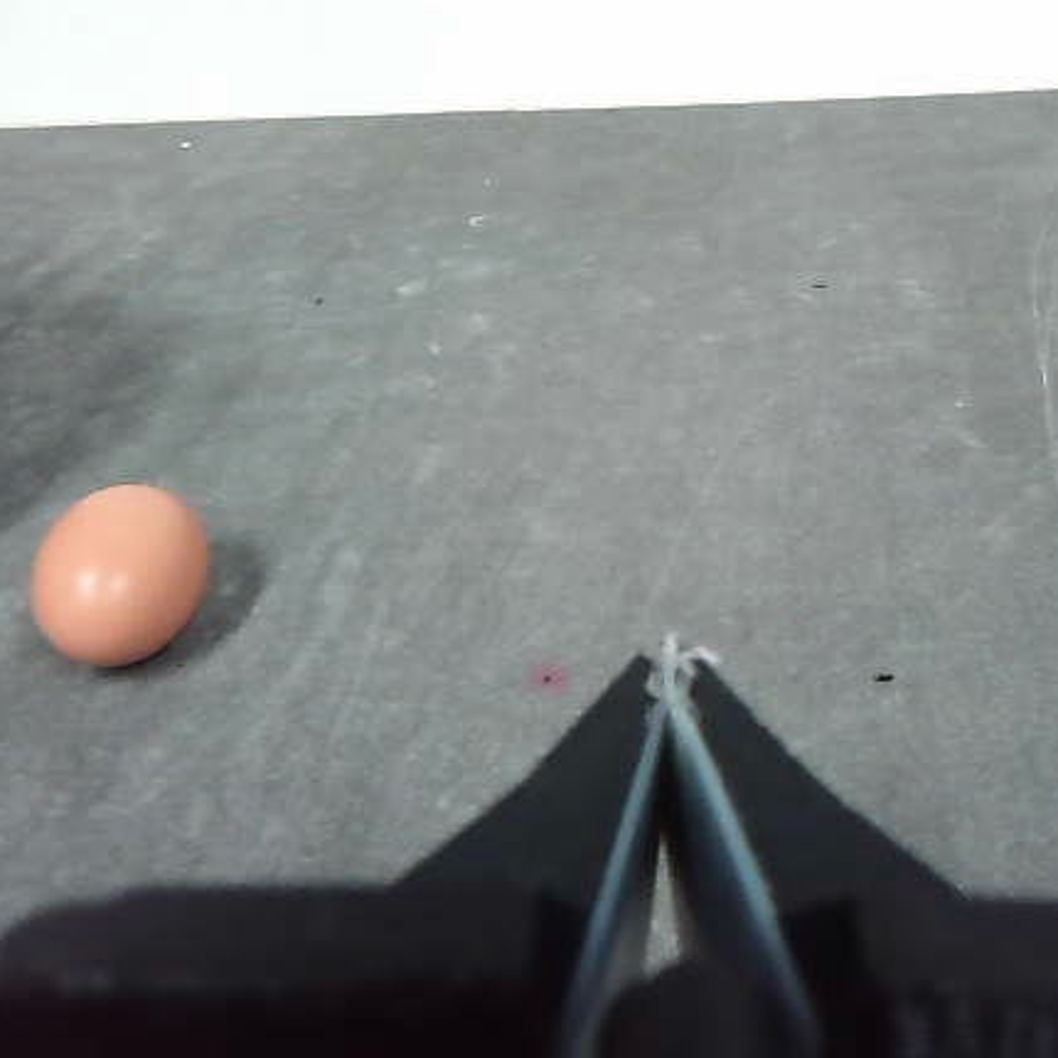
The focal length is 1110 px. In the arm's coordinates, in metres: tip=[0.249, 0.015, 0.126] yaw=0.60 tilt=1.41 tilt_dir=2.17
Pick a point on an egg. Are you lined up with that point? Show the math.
Egg: pixel (121, 567)
Going straight down, the gripper lands: below the image
Offset right in the image ≈ -0.144 m
Offset up in the image ≈ 0.133 m
Image right, in the arm's axes = (cos(yaw), sin(yaw)) = (cos(0.60), sin(0.60)) = (0.825, 0.565)
Image up, in the arm's axes = (-sin(yaw), cos(yaw)) = (-0.565, 0.825)
Move = offset right × image right + offset up × image up = -0.144 × (0.825, 0.565) + 0.133 × (-0.565, 0.825) = (-0.194, 0.028) m
Target = tip + move = (0.249, 0.015) + (-0.194, 0.028) = (0.055, 0.043) m
Distance to move = √((-0.194)² + 0.028²) = 0.196 m
Lined up (within 0.02 m)? 0.196 ≥ 0.02, so no
